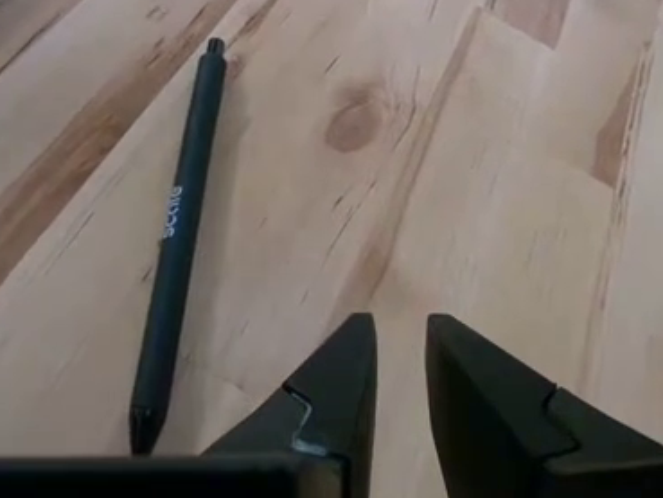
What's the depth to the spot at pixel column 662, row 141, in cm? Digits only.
26.8
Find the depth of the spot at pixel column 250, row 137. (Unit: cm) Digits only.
21.0
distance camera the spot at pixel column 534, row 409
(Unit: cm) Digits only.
6.8
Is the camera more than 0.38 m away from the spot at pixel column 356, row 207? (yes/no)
No.
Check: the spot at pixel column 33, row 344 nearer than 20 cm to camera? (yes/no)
Yes.
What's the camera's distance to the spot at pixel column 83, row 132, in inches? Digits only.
7.7
